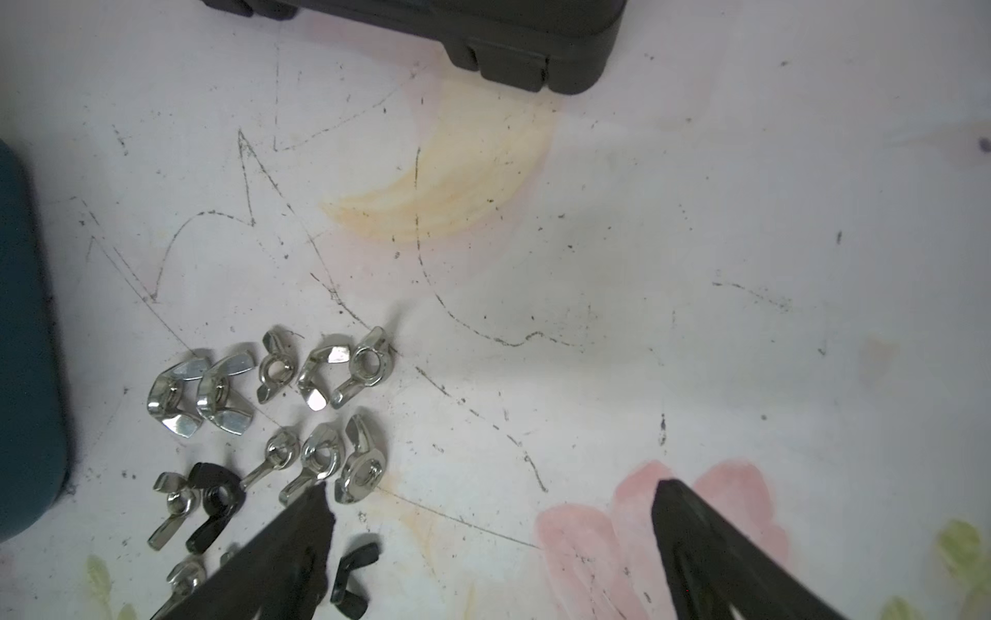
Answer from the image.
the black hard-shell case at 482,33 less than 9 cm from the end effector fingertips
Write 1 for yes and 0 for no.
0
